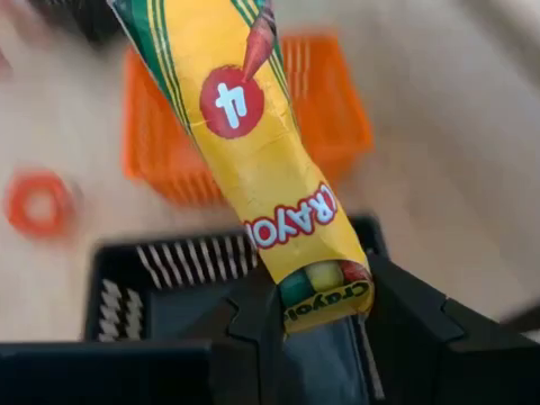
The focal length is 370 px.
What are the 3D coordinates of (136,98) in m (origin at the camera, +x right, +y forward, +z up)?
(-0.093, 0.257, 0.073)

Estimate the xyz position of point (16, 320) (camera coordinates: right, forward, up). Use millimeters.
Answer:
(-160, 234, -74)

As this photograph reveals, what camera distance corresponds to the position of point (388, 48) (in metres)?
0.345

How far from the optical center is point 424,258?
25.1 cm

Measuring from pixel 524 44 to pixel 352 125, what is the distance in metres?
0.250

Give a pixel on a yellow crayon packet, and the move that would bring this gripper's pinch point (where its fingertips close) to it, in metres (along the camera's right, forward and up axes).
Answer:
[244, 134], offset (-0.021, -0.029, 0.034)

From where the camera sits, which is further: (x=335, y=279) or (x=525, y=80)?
(x=525, y=80)

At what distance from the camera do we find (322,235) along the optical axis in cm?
8.1

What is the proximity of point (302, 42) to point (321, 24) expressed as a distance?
4.18 inches

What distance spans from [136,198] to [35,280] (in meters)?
0.083

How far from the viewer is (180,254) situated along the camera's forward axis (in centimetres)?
20.9

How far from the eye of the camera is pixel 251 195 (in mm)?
81

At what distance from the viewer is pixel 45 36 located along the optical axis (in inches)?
14.42

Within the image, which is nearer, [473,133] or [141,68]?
[141,68]

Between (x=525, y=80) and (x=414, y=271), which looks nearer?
(x=414, y=271)

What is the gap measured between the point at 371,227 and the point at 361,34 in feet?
0.790

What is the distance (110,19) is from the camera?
0.329 metres

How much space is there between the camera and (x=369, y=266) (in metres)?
0.089
